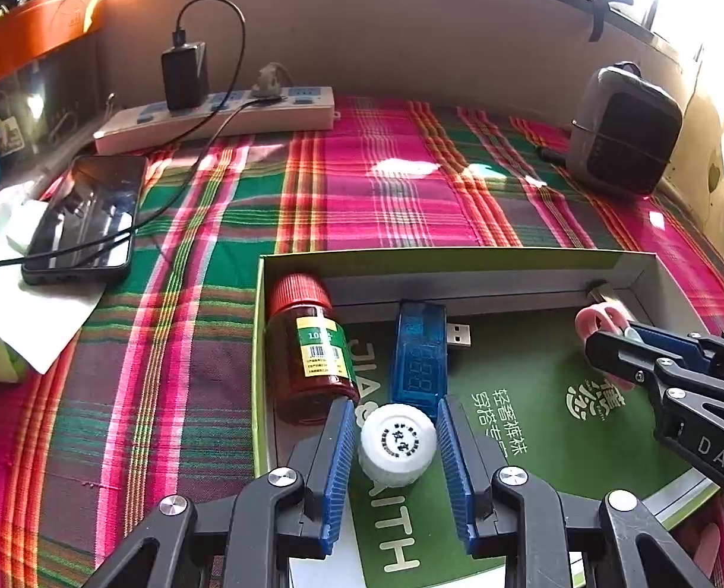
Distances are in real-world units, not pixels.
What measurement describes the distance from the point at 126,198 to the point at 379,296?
19.8cm

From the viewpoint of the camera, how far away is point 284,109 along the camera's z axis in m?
0.304

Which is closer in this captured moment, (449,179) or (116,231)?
(116,231)

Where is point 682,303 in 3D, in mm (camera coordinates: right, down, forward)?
(196, 3, 161)

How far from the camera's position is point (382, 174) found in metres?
0.273

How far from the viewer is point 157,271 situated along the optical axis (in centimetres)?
18.8

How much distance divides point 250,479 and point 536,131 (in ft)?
1.586

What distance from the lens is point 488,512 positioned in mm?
65

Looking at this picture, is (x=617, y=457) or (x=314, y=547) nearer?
(x=314, y=547)

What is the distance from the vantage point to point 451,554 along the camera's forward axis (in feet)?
0.338

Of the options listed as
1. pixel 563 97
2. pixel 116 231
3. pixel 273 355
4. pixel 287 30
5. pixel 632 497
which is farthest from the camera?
pixel 563 97

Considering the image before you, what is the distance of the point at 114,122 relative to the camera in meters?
0.295

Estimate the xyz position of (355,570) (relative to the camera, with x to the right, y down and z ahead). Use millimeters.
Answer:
(-4, 93, 98)

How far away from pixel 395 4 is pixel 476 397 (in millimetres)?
457

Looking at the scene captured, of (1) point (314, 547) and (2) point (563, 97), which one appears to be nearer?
(1) point (314, 547)

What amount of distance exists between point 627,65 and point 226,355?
1.477ft

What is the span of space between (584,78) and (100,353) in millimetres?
621

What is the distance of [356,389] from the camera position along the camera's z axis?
0.127m

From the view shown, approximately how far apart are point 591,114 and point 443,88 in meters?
0.223

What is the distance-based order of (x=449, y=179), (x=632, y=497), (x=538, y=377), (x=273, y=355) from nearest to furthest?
(x=632, y=497)
(x=273, y=355)
(x=538, y=377)
(x=449, y=179)

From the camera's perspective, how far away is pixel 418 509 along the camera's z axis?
0.377ft

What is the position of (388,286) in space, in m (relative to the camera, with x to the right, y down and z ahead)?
(0.012, -0.003, 0.169)

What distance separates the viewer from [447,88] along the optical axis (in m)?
0.430
